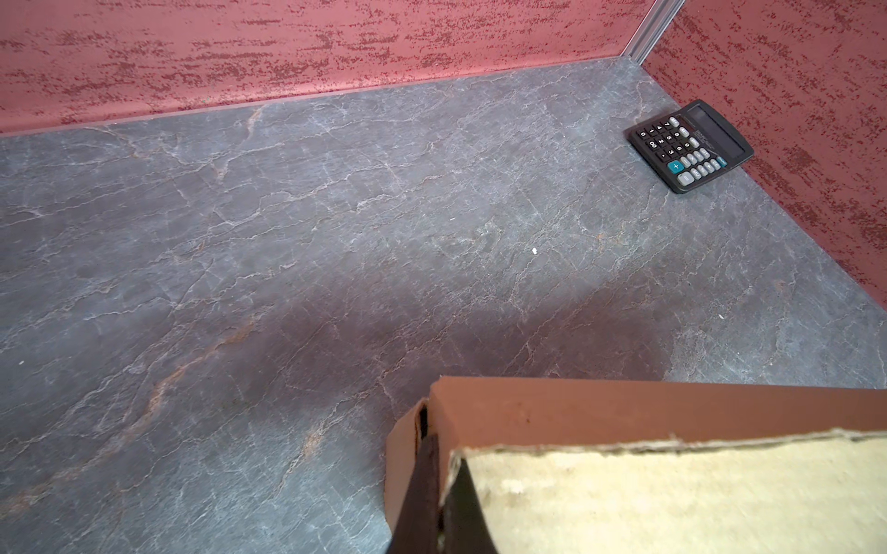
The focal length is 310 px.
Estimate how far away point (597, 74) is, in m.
0.555
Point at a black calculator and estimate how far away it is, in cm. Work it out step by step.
Position in the image: (688, 143)
Opposite edges: (674, 113), (709, 181)
Size in the image = √((709 − 674)² + (181 − 113)²) = 76 px
Physical size ≈ 12.1 cm
Depth = focal length × physical size ÷ size in the image = 310 × 12.1 ÷ 76 = 49.4 cm
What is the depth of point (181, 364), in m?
0.236
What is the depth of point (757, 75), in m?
0.515
